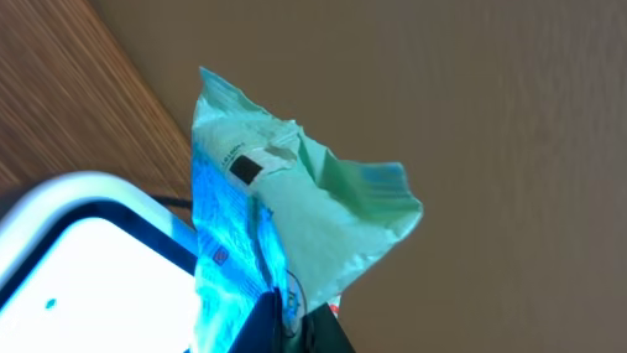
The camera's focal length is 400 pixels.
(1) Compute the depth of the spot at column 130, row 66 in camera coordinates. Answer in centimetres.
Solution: around 24.3 cm
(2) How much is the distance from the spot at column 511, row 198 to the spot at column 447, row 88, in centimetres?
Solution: around 7.4 cm
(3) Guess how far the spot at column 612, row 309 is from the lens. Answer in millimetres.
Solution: around 244 mm
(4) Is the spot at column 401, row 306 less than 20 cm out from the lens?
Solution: no
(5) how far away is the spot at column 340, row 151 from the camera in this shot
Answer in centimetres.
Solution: around 23.7 cm
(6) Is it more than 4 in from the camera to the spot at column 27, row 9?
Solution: yes
